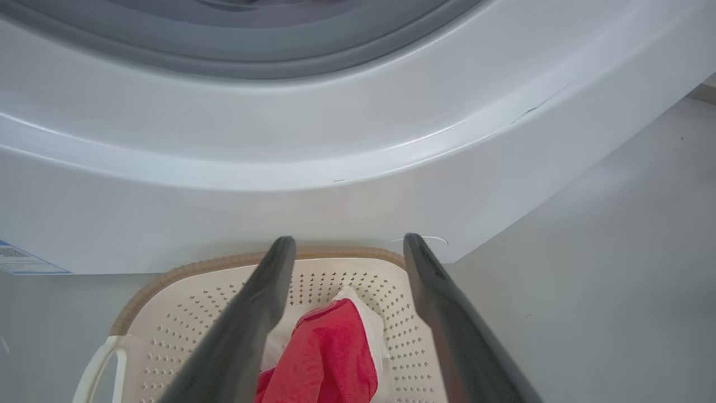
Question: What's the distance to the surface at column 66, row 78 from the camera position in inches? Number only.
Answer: 5.9

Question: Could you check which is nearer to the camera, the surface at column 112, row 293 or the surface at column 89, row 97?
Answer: surface at column 89, row 97

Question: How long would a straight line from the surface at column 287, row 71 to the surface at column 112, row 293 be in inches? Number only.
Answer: 10.7

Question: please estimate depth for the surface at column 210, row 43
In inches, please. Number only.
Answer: 6.0

